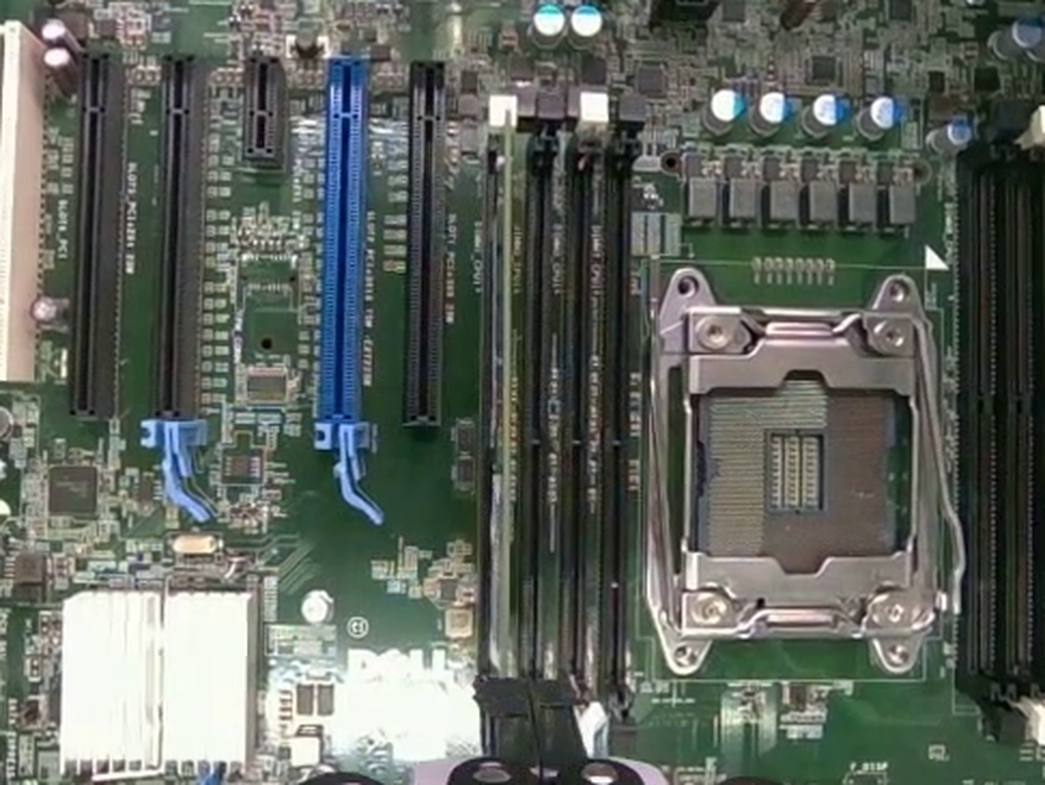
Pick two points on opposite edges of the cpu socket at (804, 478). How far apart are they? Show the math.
Actual size ≈ 8.3 cm
Opposite edges: (804, 310), (804, 637)
Apparent size = 637 − 310 = 327 px
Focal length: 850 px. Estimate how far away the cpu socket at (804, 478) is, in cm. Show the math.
Distance from the camera = focal length × actual size ÷ apparent size = 850 × 8.3 ÷ 327 = 21.6 cm
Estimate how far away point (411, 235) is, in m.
0.215
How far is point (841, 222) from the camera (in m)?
0.221
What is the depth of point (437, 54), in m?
0.220
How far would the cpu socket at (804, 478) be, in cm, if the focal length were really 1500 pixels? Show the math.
Distance from the camera = focal length × actual size ÷ apparent size = 1500 × 8.3 ÷ 327 = 38.1 cm
